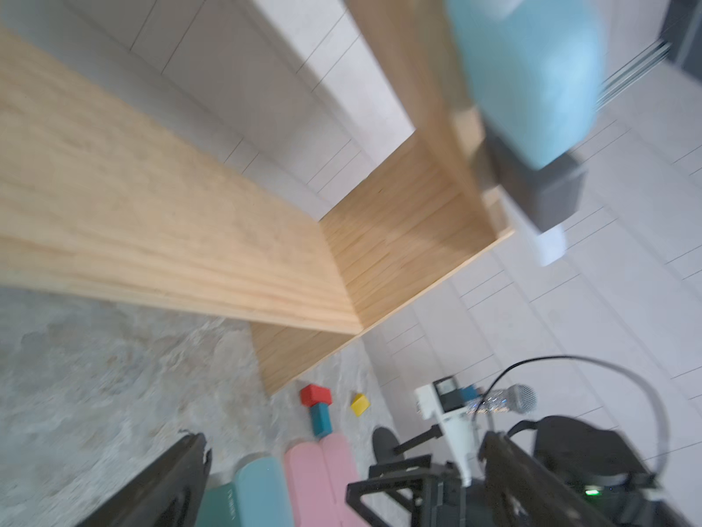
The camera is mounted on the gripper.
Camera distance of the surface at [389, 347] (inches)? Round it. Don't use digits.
Thirty-five inches.
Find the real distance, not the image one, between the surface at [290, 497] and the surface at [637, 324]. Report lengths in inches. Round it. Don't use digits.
Twenty-nine inches.
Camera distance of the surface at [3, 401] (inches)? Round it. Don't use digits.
Ten inches.
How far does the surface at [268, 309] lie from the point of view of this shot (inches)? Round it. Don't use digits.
Eleven inches.
